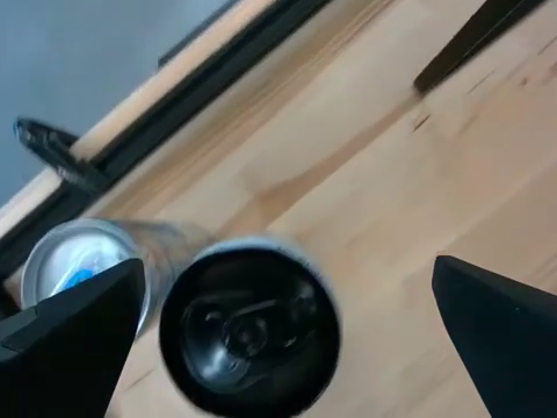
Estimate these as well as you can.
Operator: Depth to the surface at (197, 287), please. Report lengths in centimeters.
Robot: The depth of the surface at (197, 287) is 11.0 cm.
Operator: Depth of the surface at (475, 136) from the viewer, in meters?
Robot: From the viewpoint of this photo, the surface at (475, 136) is 0.263 m away.
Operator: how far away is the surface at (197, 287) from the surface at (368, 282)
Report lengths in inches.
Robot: distance from the surface at (368, 282) to the surface at (197, 287) is roughly 6.9 in
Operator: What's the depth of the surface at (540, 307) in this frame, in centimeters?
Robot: The z-distance from the camera to the surface at (540, 307) is 7.6 cm.
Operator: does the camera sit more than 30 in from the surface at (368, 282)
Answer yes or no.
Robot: No.
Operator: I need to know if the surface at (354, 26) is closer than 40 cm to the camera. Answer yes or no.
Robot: Yes.
